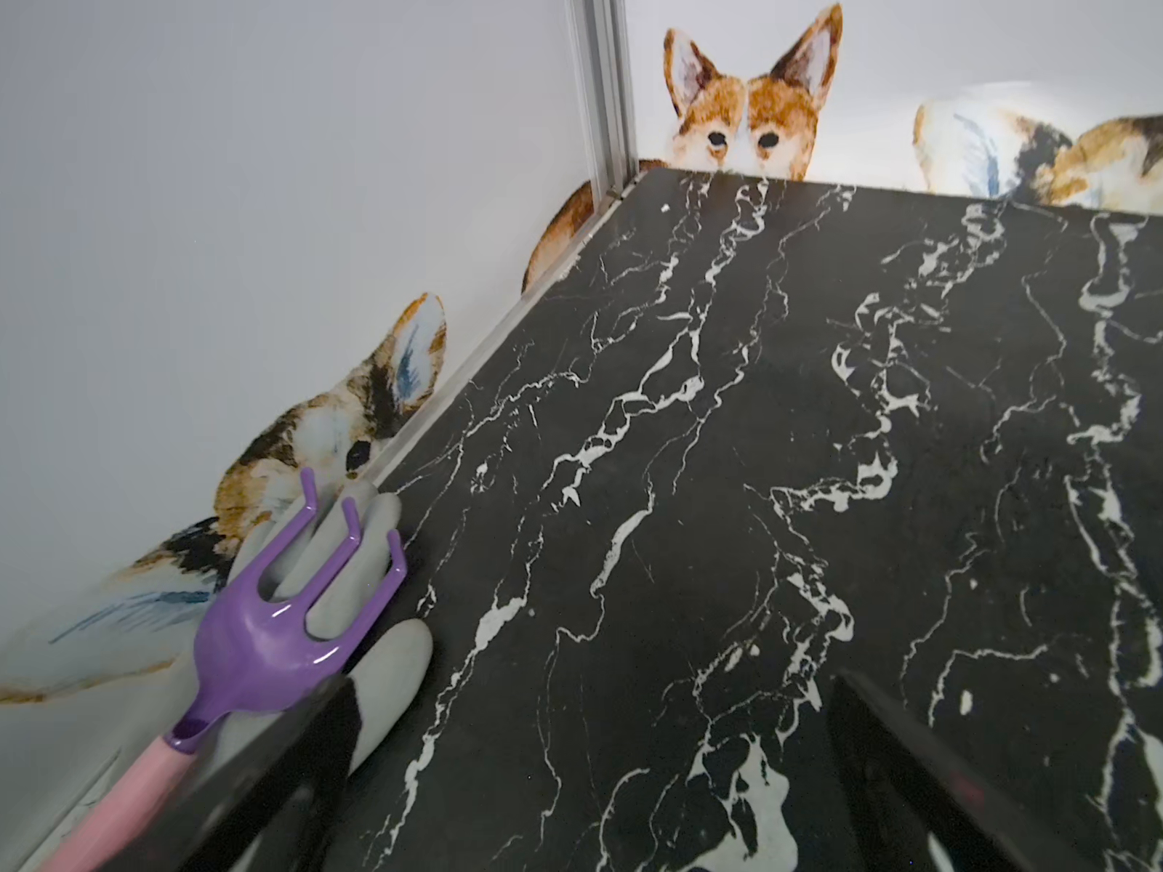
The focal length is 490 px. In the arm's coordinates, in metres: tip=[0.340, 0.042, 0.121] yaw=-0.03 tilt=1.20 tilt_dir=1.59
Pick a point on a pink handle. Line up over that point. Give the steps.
Pink handle: pixel (133, 804)
Going straight down, the gripper lands at: (639, 792)
Gap right in the image ≈ -0.187 m
Gap up in the image ≈ -0.003 m
Image right, in the arm's axes = (cos(yaw), sin(yaw)) = (cos(-0.03), sin(-0.03)) = (1.000, -0.030)
Image up, in the arm's axes = (-sin(yaw), cos(yaw)) = (0.030, 1.000)
Move = gap right × image right + gap up × image up = -0.187 × (1.000, -0.030) + (-0.003) × (0.030, 1.000) = (-0.187, 0.003) m
Goal = tip + move = (0.340, 0.042) + (-0.187, 0.003) = (0.153, 0.045) m
Distance to move = √((-0.187)² + 0.003²) = 0.187 m
Lined up before moving (within 0.02 m)? 0.187 ≥ 0.02, so no
